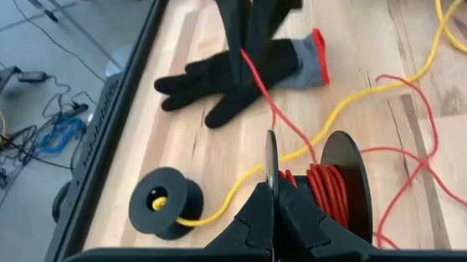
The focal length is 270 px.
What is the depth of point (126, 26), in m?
2.130
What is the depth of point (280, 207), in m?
0.082
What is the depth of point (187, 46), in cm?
42.8
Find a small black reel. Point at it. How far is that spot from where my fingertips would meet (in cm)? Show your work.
Where the fingertips would meet: at (275, 194), depth ≈ 11.0 cm
Small black reel: at (165, 184), depth ≈ 26.9 cm
Forward = object depth - fingertip depth = 26.9 - 11.0 = 15.9 cm
Right of the fingertips ≈ -9.4 cm
Down from the fingertips ≈ 1.9 cm
Straight-line distance = √(forward² + right² + down²) = √(15.9² + (-9.4)² + 1.9²) = 18.6 cm
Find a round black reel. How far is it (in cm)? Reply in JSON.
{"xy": [341, 155], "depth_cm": 13.2}
